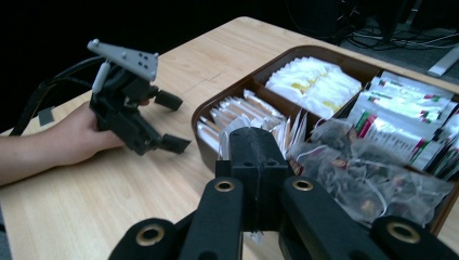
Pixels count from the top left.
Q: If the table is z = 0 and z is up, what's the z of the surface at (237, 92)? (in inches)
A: 2.0 in
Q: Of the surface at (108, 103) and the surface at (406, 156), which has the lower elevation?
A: The surface at (406, 156)
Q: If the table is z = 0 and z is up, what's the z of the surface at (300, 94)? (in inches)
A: 1.3 in
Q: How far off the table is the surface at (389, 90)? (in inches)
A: 2.2 in
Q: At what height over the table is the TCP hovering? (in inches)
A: 6.8 in
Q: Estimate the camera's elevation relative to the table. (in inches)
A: 10.3 in
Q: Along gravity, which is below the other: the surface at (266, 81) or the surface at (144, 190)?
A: The surface at (144, 190)
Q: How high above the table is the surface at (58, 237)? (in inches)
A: 0.0 in
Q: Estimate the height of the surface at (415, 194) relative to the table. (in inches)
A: 2.4 in
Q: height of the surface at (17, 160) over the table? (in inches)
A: 1.8 in
